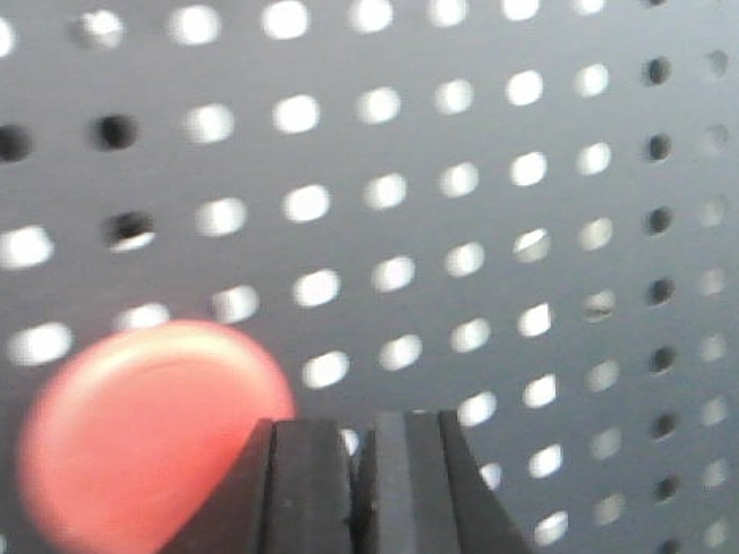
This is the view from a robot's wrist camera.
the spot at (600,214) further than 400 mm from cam nope
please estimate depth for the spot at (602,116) 168 mm
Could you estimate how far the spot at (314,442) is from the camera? 106 mm
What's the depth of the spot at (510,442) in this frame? 170 mm
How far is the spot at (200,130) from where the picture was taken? 136 mm
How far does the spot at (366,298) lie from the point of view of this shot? 153 mm
